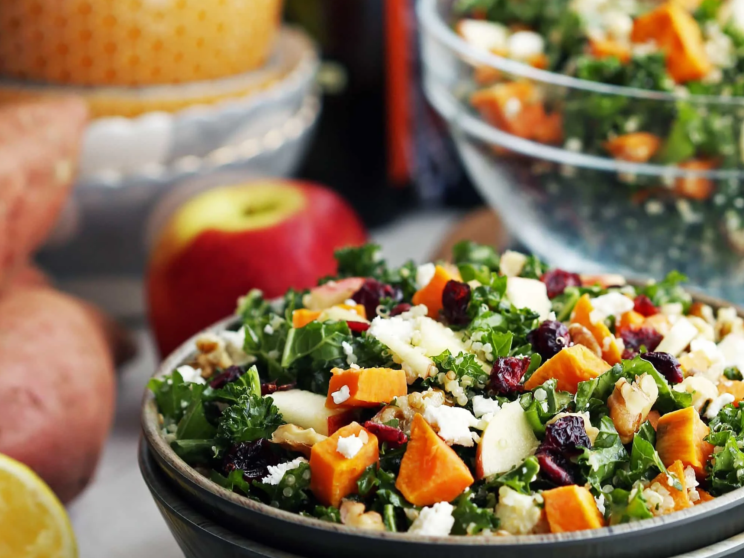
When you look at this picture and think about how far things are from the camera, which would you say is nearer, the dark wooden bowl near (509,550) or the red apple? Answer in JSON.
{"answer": "dark wooden bowl"}
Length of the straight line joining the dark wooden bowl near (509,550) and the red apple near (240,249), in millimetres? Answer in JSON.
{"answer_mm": 280}
